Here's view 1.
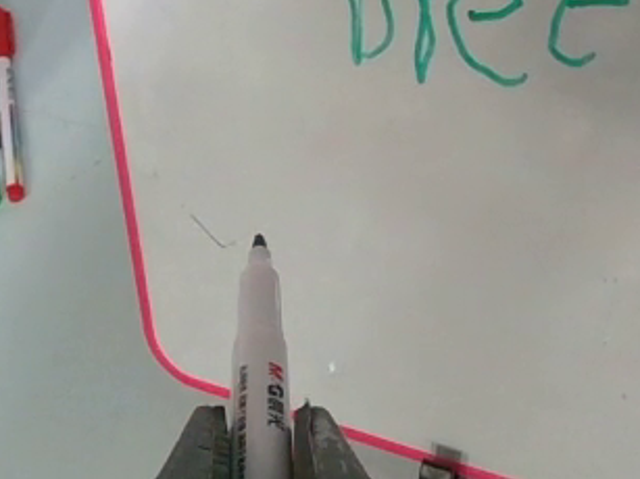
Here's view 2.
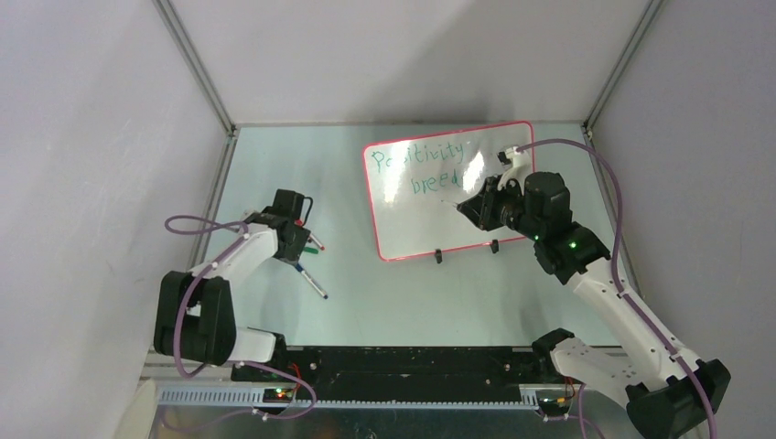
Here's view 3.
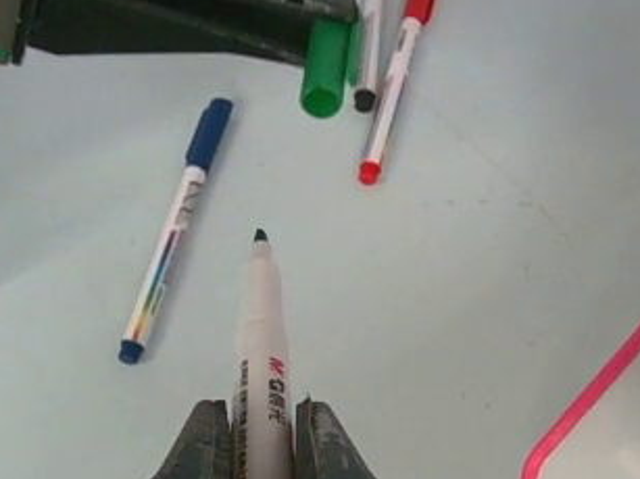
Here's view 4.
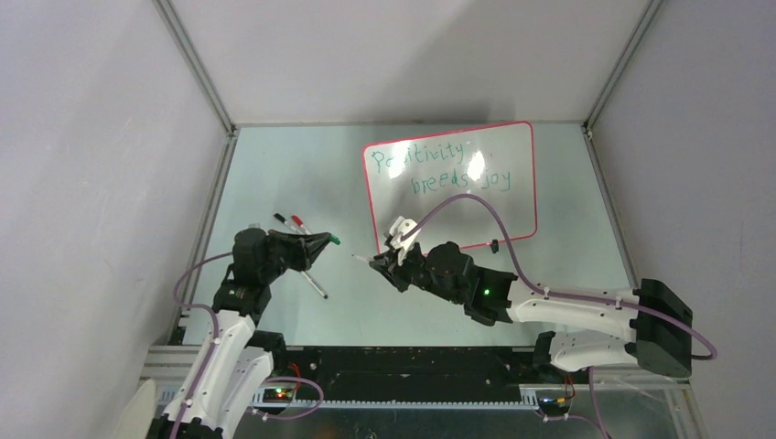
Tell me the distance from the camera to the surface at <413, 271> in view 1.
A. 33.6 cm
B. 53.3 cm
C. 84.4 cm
A. 33.6 cm
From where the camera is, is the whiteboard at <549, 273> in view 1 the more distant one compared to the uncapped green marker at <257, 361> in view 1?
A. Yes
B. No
A. Yes
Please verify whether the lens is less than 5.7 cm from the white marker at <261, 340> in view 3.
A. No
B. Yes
A. No
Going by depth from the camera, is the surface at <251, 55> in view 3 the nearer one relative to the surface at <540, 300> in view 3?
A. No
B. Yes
B. Yes
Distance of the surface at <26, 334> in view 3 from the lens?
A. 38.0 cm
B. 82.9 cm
A. 38.0 cm
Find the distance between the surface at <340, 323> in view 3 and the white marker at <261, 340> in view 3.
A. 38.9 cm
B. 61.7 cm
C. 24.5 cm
C. 24.5 cm
